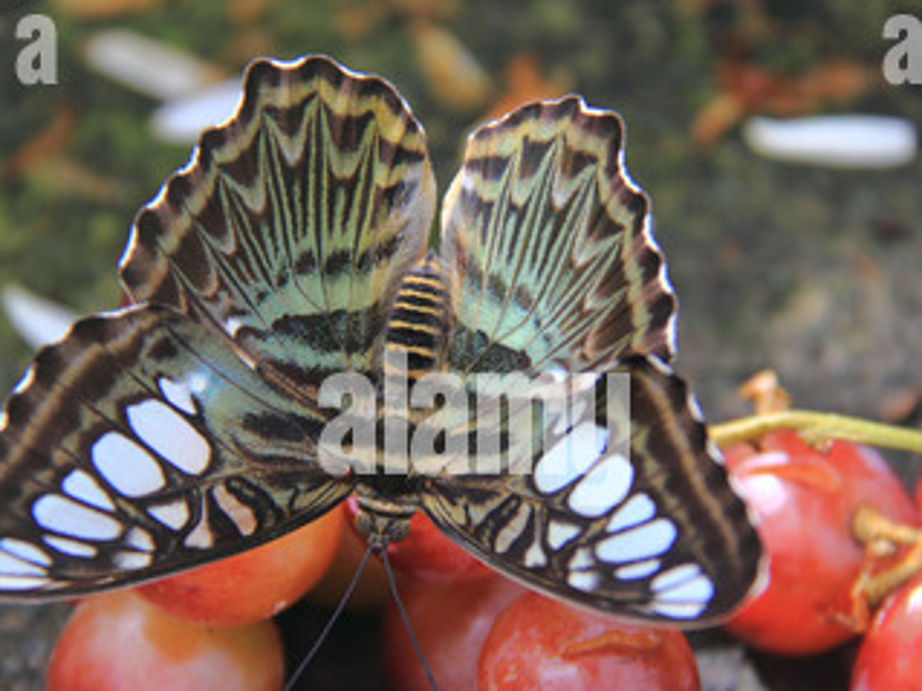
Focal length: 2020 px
Query: From the camera, how far is the butterfly?
Result: Roughly 20 cm.
Query: Quick one: depth of the white petal on ground at 833,140?
Result: 26 cm, roughly.
Query: Range to pixel 458,513?
Result: Roughly 19 cm from the viewpoint.
Query: What's the camera depth reading for pixel 53,39?
Result: 27 cm from the camera.
